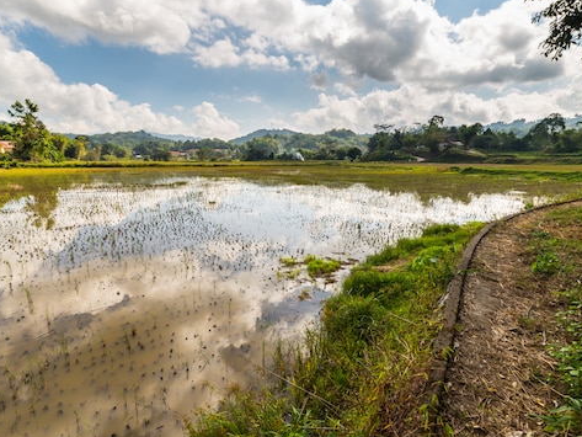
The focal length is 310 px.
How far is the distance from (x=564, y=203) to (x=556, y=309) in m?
13.3

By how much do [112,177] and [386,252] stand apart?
34.8m

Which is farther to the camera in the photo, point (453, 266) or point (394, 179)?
point (394, 179)

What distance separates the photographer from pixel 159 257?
356 inches

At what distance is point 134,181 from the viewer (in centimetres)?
3056

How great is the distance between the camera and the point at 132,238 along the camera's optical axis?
1095 centimetres

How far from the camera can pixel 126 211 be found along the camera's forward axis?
1590cm

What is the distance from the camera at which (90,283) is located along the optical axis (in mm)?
7117

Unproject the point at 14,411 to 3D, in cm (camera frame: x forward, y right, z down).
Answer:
(358, -344, 240)

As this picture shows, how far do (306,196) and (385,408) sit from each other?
62.2ft

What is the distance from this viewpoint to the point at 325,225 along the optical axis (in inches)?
519

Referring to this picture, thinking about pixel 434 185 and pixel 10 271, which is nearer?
pixel 10 271

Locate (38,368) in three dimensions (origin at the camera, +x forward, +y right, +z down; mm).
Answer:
(4296, -3741, 2223)

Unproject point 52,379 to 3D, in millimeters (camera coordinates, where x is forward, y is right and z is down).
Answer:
(4108, -3378, 2277)

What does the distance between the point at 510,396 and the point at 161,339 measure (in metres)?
4.79

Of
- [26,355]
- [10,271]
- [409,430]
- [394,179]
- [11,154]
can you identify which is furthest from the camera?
[11,154]

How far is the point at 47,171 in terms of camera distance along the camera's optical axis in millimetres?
41105

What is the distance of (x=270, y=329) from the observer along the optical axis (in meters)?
5.64

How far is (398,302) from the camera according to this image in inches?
229

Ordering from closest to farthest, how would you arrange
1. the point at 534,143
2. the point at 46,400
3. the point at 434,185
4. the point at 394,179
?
the point at 46,400
the point at 434,185
the point at 394,179
the point at 534,143

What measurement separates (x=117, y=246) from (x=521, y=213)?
47.9 feet

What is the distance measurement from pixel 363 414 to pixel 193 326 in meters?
3.71
